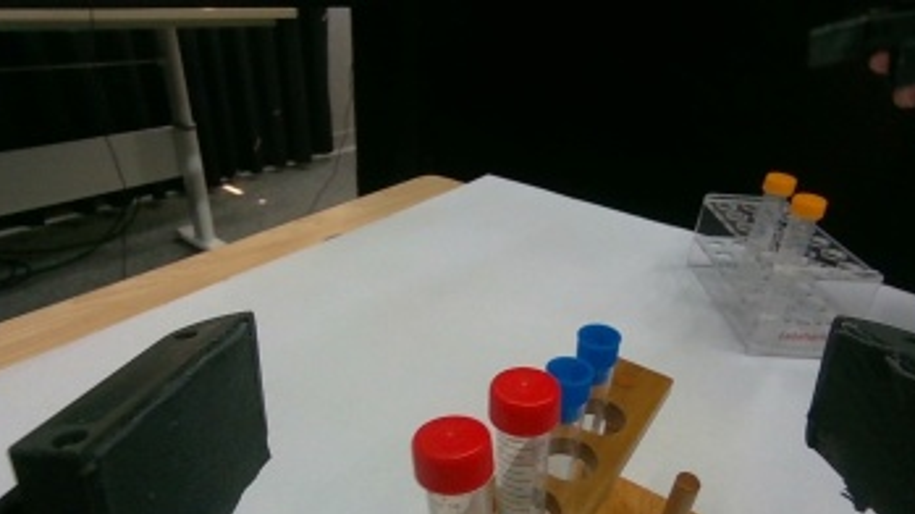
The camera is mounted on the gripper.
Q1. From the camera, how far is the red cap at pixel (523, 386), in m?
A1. ~0.166 m.

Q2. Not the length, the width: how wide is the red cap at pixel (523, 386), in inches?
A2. ~0.8 in.

